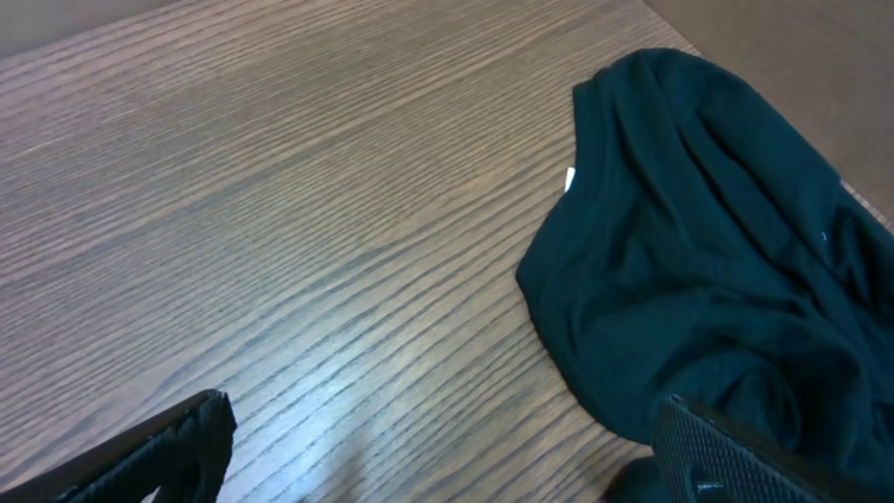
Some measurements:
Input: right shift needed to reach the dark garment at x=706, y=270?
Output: yes
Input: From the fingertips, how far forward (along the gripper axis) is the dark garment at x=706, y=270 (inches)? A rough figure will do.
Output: approximately 7 in
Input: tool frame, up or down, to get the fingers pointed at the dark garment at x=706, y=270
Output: down
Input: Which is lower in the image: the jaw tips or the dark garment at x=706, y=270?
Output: the jaw tips
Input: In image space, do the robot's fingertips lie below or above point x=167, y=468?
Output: above
